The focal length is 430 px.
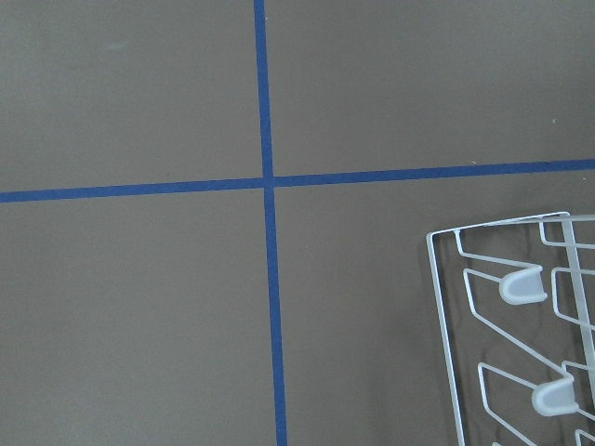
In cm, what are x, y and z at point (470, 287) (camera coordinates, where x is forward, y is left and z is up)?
(40.9, -16.4, -6.0)

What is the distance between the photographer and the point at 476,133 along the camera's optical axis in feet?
1.359

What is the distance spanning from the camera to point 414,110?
0.416 m

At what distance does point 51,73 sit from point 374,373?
0.431m

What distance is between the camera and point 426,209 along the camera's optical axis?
413mm

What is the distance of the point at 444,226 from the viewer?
1.352ft

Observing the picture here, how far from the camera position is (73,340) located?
0.416m

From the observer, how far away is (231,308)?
1.358ft

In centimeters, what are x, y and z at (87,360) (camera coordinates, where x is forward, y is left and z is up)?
(41.5, 20.2, -13.1)

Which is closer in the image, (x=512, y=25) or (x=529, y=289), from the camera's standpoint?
(x=529, y=289)

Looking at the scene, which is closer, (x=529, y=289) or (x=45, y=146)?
(x=529, y=289)

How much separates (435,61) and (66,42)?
1.197 ft

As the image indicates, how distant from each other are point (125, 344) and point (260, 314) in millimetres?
133

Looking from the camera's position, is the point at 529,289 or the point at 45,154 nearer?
the point at 529,289

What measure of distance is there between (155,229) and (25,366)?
7.23 inches

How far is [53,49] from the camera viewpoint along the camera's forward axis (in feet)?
1.407

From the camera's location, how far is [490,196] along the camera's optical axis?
412 mm

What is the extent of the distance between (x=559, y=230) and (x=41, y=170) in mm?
504

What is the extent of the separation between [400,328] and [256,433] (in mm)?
169

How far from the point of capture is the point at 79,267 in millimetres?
419

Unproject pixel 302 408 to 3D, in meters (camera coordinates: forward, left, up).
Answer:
(0.409, -0.005, -0.174)
